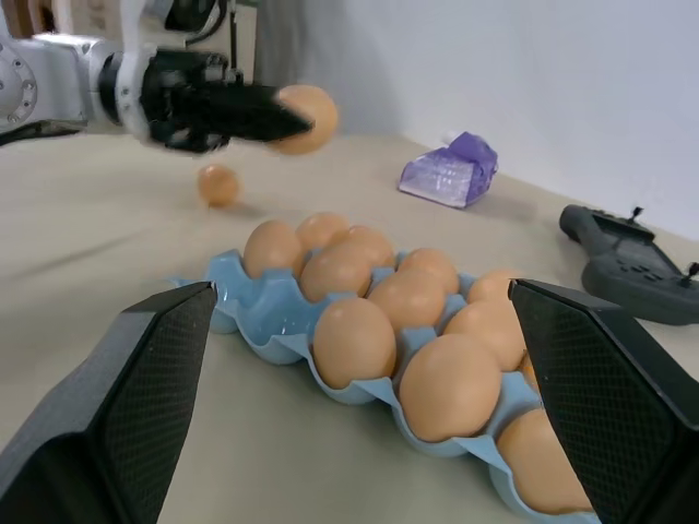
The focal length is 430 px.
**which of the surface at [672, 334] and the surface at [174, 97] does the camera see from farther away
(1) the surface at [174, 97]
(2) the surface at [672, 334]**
2

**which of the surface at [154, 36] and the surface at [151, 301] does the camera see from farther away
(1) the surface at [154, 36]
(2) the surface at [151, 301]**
1

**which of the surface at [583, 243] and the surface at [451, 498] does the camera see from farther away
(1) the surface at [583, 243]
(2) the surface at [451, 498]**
1

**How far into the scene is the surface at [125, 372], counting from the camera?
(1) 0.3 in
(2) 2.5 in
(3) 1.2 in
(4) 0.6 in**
2

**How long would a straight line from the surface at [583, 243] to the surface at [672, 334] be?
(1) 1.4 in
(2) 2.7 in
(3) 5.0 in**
3

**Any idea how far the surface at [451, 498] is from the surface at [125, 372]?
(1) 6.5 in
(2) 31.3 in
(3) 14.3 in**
1

